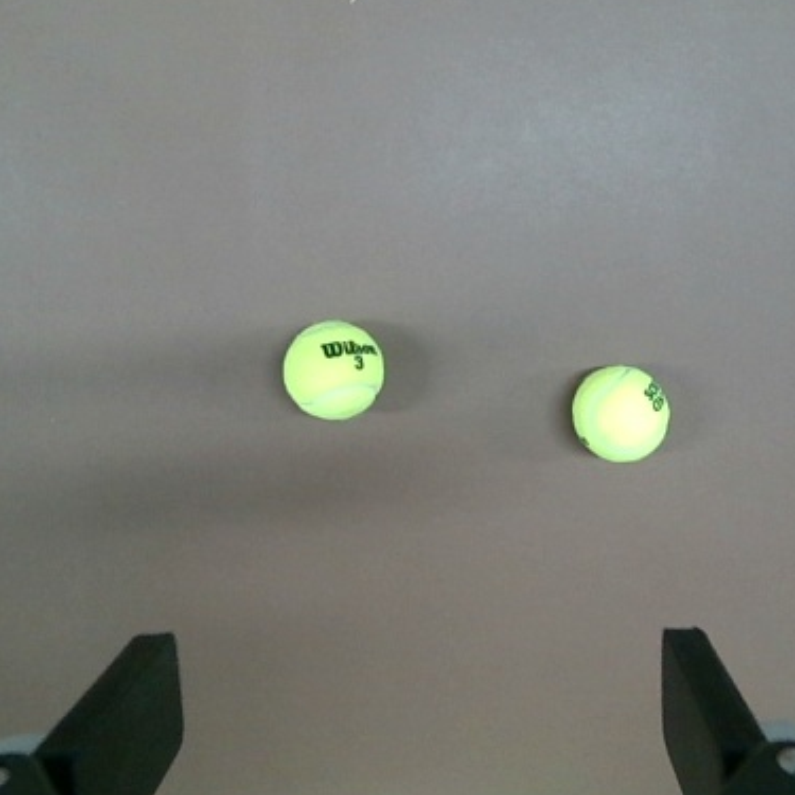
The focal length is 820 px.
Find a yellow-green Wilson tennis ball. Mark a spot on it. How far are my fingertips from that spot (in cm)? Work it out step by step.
Where the fingertips would meet: pixel (421, 645), depth ≈ 16.4 cm
Yellow-green Wilson tennis ball: pixel (620, 401), depth ≈ 55.6 cm
Ahead = object depth - fingertip depth = 55.6 - 16.4 = 39.2 cm
Right of the fingertips ≈ 10.9 cm
Down from the fingertips ≈ -2.3 cm
Distance = sqrt(ahead^2 + right^2 + down^2) = sqrt(39.2^2 + 10.9^2 + (-2.3)^2) = 40.8 cm
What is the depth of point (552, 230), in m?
0.59
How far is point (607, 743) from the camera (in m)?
0.65
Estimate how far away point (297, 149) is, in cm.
57.8
